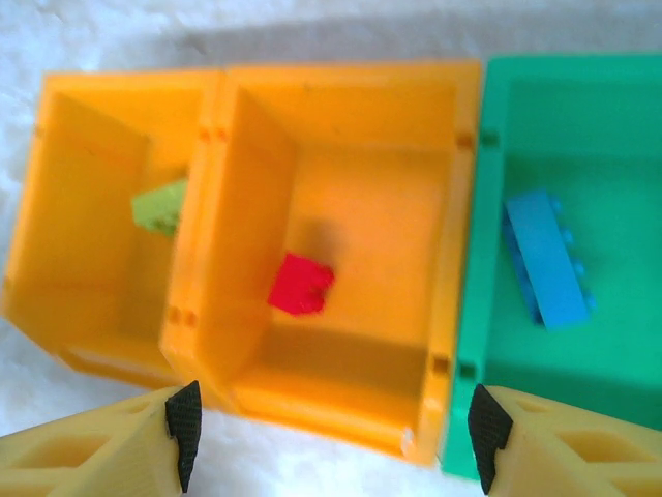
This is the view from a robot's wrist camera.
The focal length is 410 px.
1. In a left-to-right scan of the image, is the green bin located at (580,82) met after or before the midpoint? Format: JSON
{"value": "after"}
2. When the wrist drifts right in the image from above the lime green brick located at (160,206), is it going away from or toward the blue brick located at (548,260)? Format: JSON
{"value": "toward"}
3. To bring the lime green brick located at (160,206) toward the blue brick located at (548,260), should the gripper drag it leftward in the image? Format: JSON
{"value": "no"}
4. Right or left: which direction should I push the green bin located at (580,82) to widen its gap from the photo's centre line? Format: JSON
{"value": "right"}
